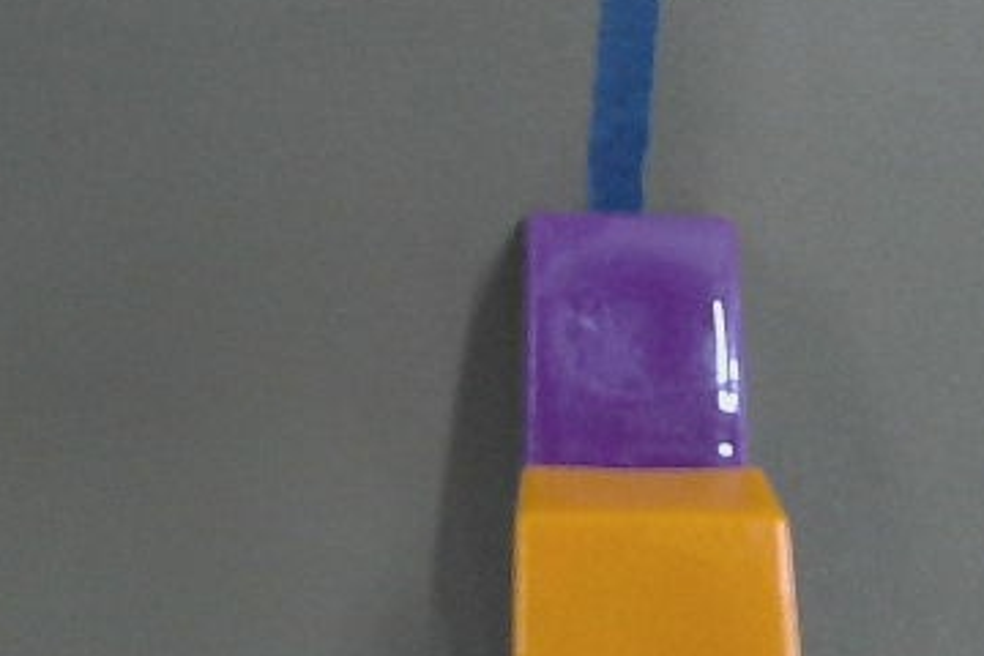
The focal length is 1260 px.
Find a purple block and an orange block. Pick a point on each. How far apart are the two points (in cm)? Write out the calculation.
Purple block: pixel (632, 293), depth ≈ 18.2 cm
Orange block: pixel (657, 619), depth ≈ 14.2 cm
Difference in the image plane ≈ 3.2 cm
Depth difference = 18.2 - 14.2 = 4.0 cm
Straight-line distance = √(difference in the image plane² + depth difference²) = √(3.2² + 4.0²) = 5.1 cm
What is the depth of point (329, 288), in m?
0.207
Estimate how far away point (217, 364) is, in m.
0.206
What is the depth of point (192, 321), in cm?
20.6
